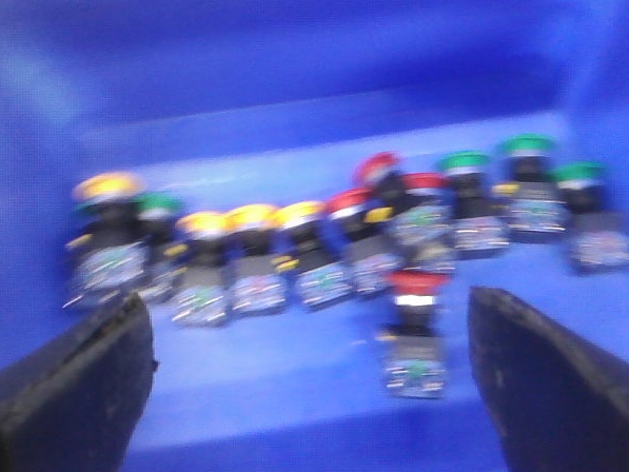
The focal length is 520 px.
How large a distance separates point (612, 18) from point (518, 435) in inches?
13.93

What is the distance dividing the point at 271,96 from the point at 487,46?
17.7cm

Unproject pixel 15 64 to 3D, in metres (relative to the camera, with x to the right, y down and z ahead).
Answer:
(-0.192, -0.110, 0.326)

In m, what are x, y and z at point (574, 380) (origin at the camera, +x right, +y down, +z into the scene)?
(0.037, 0.021, 0.077)

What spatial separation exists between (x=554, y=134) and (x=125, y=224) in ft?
1.12

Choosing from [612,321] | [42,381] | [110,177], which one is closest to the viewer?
[42,381]

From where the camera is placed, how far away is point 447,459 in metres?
0.35

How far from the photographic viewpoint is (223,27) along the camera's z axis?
0.34 metres

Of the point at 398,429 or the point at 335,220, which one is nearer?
the point at 398,429

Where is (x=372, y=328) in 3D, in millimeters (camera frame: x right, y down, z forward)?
(42, 66, 377)

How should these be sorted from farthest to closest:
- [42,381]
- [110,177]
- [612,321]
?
[612,321] → [110,177] → [42,381]

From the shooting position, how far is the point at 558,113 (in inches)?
16.99

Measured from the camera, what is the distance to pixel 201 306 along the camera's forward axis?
352 millimetres

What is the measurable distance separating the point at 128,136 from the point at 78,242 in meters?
0.12

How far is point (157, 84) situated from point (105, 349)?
1.114 feet

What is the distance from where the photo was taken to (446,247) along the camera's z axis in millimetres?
355

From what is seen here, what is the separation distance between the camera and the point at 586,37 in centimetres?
37.8

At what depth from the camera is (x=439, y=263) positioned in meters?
0.36

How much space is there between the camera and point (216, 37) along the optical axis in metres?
0.35

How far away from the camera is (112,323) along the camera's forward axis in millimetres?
91

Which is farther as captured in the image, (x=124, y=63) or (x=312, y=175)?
(x=312, y=175)

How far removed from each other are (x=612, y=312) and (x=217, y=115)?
33.7 cm
